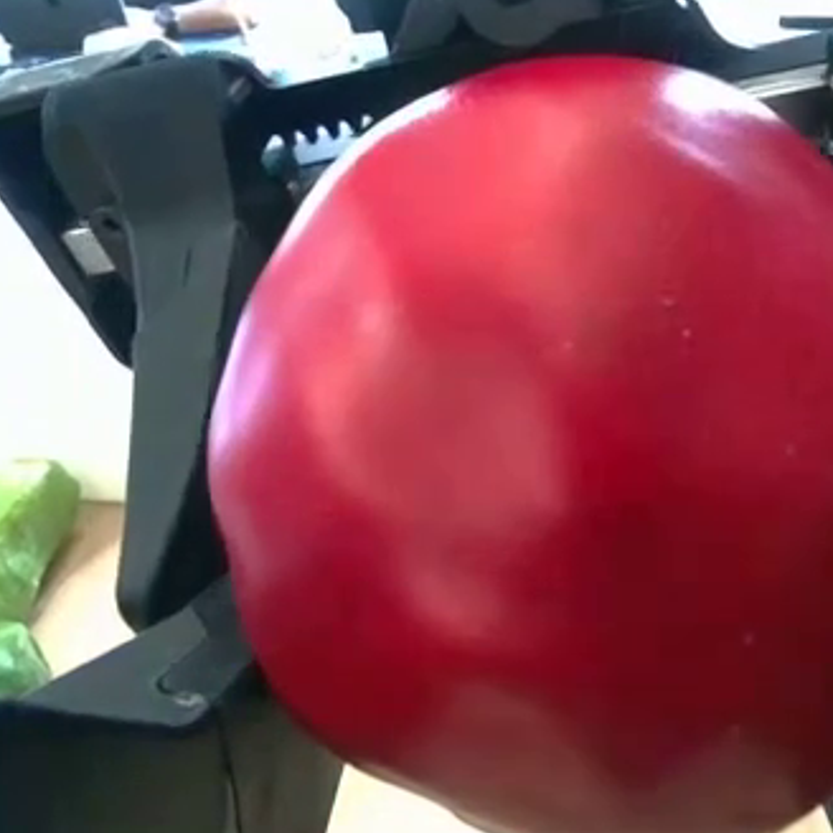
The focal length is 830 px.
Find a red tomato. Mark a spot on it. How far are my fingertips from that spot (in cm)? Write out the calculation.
Where the fingertips would meet: pixel (579, 540), depth ≈ 11.0 cm
Red tomato: pixel (600, 488), depth ≈ 5.5 cm
Forward = object depth - fingertip depth = 5.5 - 11.0 = -5.5 cm
Right of the fingertips ≈ -0.4 cm
Down from the fingertips ≈ -1.3 cm
Straight-line distance = √(forward² + right² + down²) = √((-5.5)² + (-0.4)² + (-1.3)²) = 5.7 cm
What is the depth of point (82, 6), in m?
1.914
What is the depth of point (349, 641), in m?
0.061
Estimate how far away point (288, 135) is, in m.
0.126
